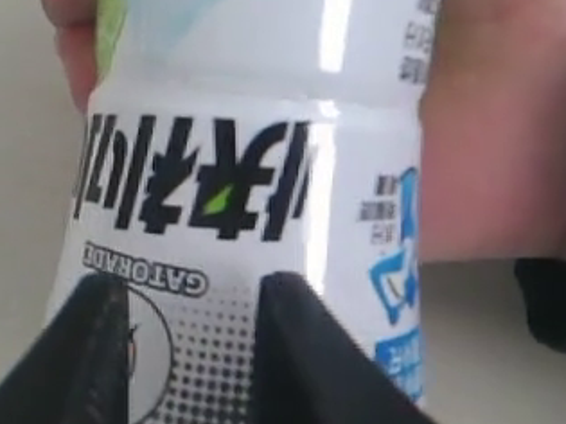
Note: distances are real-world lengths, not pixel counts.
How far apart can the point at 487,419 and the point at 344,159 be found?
1.61 inches

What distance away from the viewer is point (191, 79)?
11.5cm

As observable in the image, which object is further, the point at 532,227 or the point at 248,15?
the point at 532,227

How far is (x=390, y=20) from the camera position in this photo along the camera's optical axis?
0.119 m

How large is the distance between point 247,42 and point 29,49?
160mm

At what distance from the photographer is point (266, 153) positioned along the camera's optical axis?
4.49 inches

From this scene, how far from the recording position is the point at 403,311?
0.129m

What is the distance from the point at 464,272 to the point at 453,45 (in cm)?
8.9

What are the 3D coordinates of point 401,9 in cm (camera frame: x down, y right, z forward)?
(-2.7, 1.6, 12.0)

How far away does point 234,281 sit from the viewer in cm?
11.6

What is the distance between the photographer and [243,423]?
0.117 meters

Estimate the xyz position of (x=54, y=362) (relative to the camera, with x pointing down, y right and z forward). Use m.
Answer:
(0.015, -0.023, 0.091)

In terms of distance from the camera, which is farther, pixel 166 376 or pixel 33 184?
pixel 33 184

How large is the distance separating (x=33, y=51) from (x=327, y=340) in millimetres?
187

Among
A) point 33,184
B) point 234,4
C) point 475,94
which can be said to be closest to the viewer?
point 234,4

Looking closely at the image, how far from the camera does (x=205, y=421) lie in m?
0.117

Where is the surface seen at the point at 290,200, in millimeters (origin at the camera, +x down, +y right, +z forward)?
(-2, 1, 115)

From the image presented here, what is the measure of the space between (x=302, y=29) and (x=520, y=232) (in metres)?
0.078

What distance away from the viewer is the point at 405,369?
9.5 cm

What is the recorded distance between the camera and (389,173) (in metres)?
0.123

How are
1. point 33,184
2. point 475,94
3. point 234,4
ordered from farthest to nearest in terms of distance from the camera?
point 33,184, point 475,94, point 234,4

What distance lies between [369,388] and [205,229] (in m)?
0.031

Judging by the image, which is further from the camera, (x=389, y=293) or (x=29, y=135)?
(x=29, y=135)
